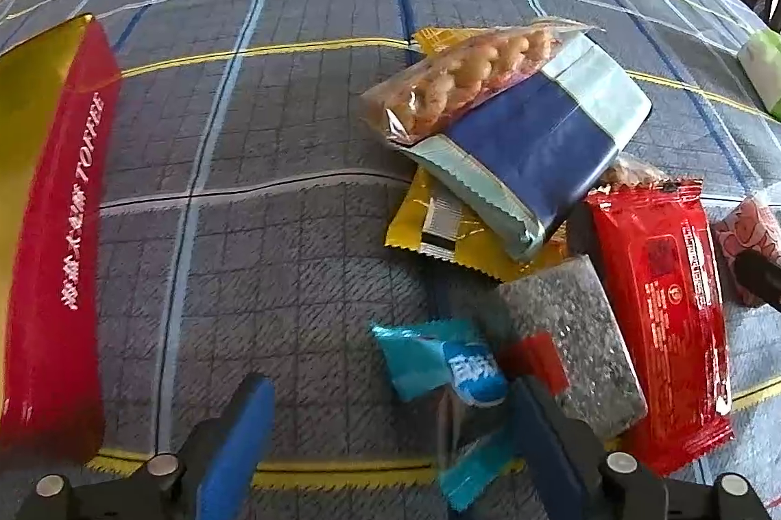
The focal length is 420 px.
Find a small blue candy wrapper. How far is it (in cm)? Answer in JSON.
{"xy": [428, 355], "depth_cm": 11.5}
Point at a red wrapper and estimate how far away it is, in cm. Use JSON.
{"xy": [653, 229], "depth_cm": 13.1}
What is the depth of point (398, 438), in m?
0.126
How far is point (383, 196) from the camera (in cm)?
16.7
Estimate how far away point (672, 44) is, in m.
0.270
